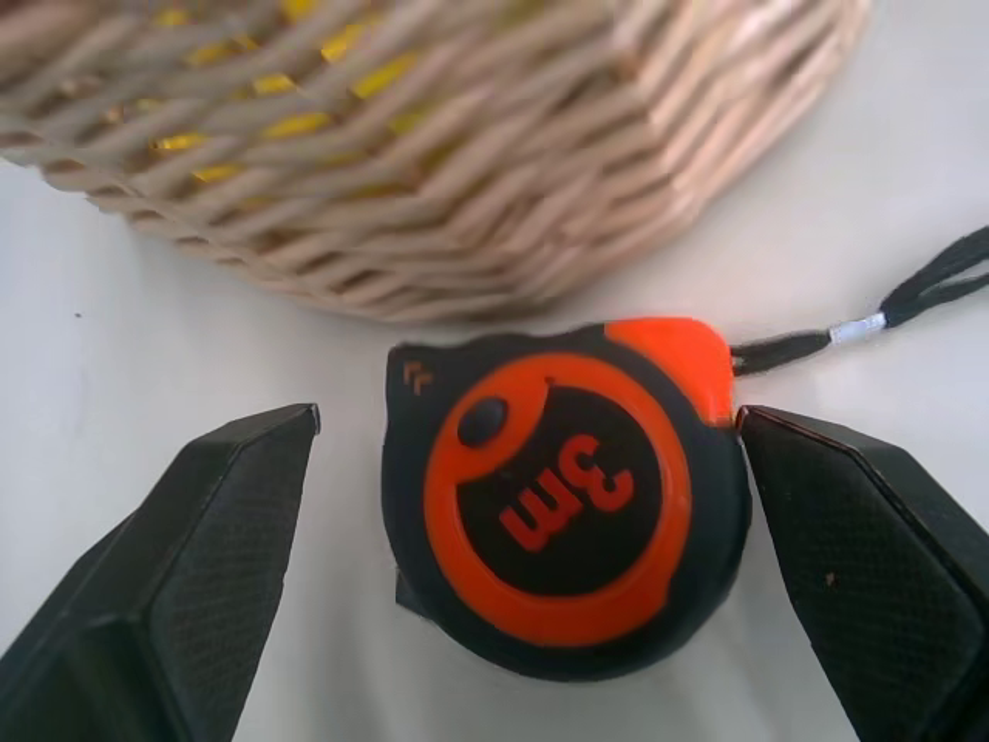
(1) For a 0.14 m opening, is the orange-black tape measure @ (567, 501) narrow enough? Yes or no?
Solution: yes
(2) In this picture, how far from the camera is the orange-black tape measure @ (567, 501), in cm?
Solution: 9.2 cm
